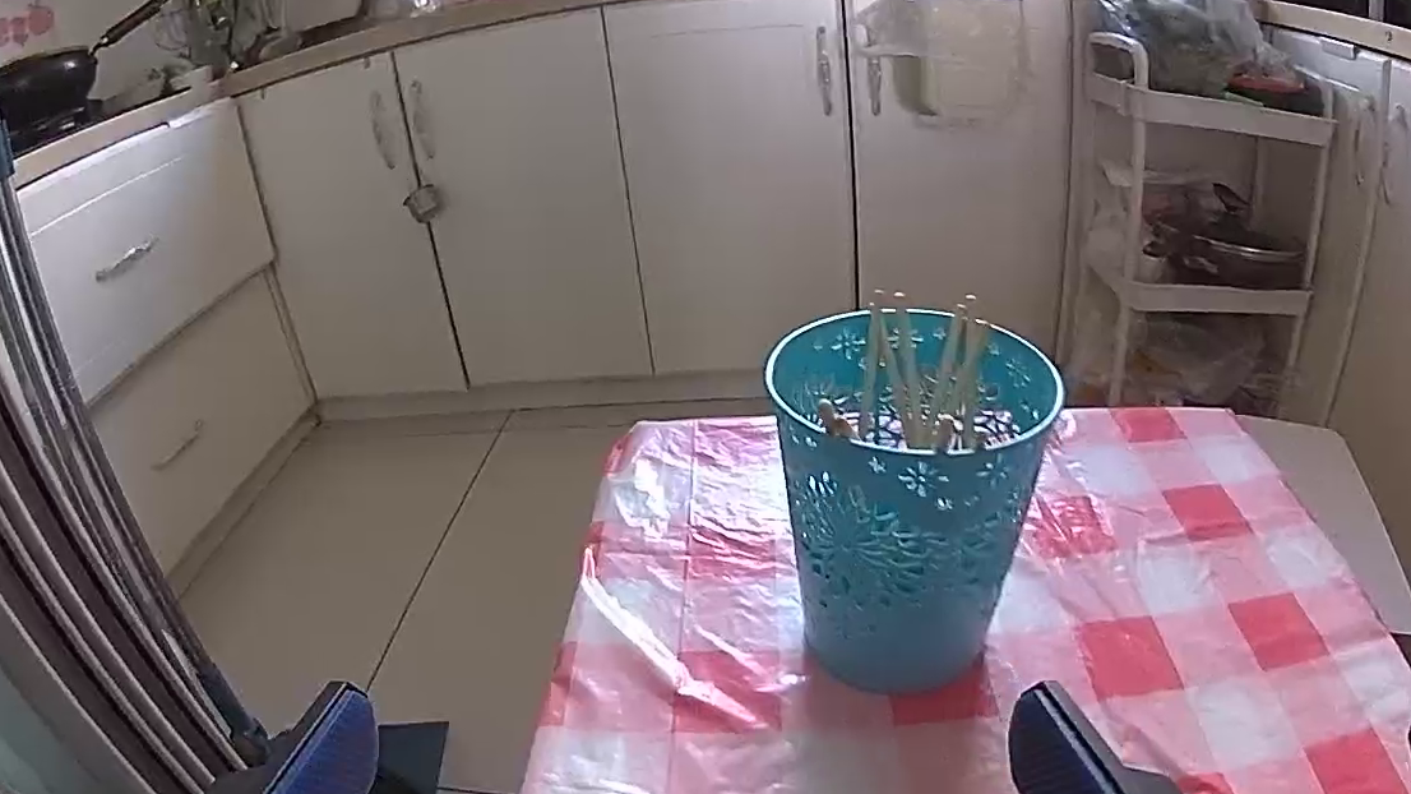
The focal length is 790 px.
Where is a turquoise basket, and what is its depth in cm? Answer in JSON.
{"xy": [902, 540], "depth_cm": 30.9}
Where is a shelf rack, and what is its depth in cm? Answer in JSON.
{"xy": [1123, 96], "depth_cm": 86.1}
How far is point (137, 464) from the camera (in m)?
1.010
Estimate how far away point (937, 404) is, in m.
0.366
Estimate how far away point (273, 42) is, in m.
1.354
